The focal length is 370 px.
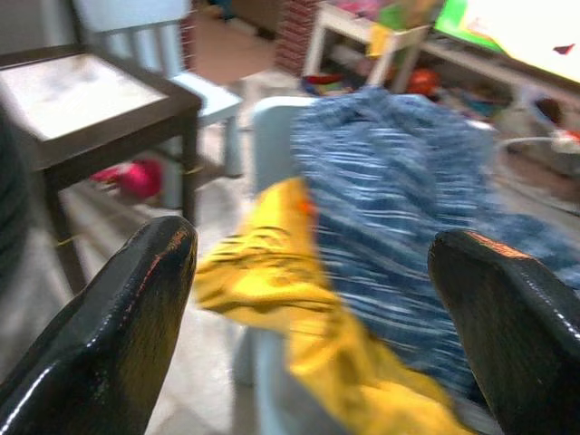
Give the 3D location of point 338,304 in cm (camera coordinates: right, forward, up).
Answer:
(3.3, 27.0, -6.3)

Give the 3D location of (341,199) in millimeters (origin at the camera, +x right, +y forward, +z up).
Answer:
(37, 286, 13)

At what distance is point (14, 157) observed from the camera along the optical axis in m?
0.248

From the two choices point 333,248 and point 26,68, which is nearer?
point 333,248

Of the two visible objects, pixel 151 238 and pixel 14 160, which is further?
pixel 14 160

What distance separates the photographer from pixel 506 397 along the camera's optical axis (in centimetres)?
7.1

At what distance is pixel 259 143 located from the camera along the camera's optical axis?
0.474 meters

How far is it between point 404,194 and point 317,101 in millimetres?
195

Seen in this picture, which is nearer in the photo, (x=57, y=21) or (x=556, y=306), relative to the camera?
(x=556, y=306)

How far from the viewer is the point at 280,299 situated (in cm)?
29.0

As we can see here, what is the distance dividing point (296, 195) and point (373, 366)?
0.522ft

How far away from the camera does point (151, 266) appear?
0.071 metres

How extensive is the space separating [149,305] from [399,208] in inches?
9.69

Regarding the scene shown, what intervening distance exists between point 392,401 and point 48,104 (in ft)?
2.598

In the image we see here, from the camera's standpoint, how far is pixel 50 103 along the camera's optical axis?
72.0 centimetres

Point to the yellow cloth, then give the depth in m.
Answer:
(272, 272), 0.301 m

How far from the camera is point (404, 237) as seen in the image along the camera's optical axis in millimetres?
279

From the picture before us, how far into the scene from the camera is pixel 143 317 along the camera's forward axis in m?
0.067
